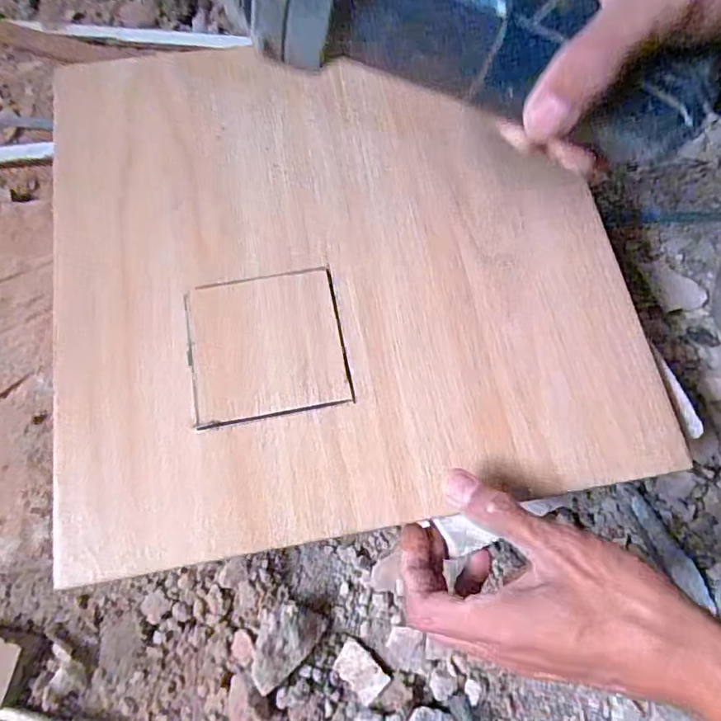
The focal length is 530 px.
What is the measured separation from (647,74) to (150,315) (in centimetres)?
30.9

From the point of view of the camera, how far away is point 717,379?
44.4 cm

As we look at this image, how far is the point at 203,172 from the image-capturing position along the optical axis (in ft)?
1.289

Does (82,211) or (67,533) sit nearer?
(67,533)

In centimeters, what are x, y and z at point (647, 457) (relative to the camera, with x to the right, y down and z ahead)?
(18.4, 6.2, 33.6)

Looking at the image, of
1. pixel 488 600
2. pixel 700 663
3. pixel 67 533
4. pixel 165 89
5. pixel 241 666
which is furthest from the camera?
pixel 165 89

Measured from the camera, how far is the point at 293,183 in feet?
1.290

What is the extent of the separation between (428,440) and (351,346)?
8.1 cm

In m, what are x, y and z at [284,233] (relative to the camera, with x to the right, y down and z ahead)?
(-0.055, -0.091, 0.379)

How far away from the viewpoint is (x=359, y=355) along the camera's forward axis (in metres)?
0.353

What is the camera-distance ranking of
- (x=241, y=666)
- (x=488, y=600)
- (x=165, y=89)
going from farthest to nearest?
(x=165, y=89), (x=241, y=666), (x=488, y=600)

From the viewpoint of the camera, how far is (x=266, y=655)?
35.8 centimetres

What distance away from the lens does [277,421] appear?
0.337 m

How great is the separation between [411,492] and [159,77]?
0.373 meters

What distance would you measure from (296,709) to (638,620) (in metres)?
0.247

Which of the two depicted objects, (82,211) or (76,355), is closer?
(76,355)

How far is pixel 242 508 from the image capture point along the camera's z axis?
32.0 cm

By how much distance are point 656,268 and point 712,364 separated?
0.098 m

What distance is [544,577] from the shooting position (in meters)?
0.275

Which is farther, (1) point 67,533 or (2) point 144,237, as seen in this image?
(2) point 144,237

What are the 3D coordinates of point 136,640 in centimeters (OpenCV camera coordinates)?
(-16.0, 20.1, 37.7)

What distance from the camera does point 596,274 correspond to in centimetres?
37.9

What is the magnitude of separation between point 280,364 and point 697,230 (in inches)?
16.32
